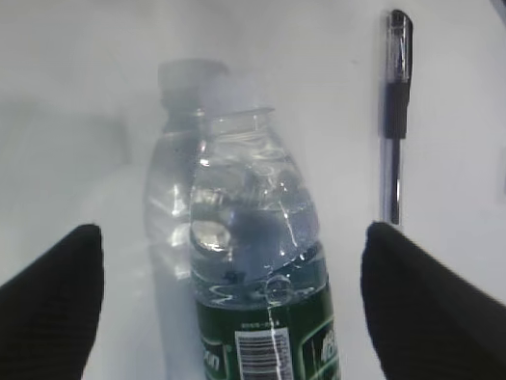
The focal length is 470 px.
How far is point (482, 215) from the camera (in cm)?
26.9
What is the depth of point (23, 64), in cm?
22.1
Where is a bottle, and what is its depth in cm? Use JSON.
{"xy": [259, 273], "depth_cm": 19.2}
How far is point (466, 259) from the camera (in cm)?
26.8
